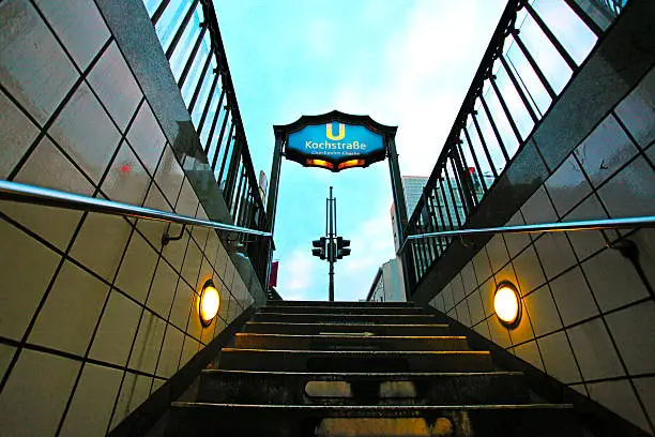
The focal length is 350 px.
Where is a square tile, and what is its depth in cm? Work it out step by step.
Location: (86, 133)
Opposite edges: (75, 91), (98, 181)
Apparent span = sqrt((98 - 75)**2 + (181 - 91)**2) = 93 px
Real span ~ 34.5 cm
Depth = focal length * real span / apparent span = 350 * 34.5 / 93 = 129.8 cm
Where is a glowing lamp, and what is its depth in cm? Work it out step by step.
Location: (209, 303)
Opposite edges: (206, 327), (211, 281)
Apparent span = sqrt((211 - 206)**2 + (327 - 281)**2) = 46 px
Real span ~ 29.4 cm
Depth = focal length * real span / apparent span = 350 * 29.4 / 46 = 223.7 cm
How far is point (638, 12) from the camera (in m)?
1.459
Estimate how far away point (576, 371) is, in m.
1.689
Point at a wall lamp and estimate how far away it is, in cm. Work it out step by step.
Location: (507, 304)
Opposite edges: (504, 282), (512, 328)
Apparent span = sqrt((512 - 504)**2 + (328 - 282)**2) = 47 px
Real span ~ 29.0 cm
Depth = focal length * real span / apparent span = 350 * 29.0 / 47 = 216.0 cm
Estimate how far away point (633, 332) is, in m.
1.448
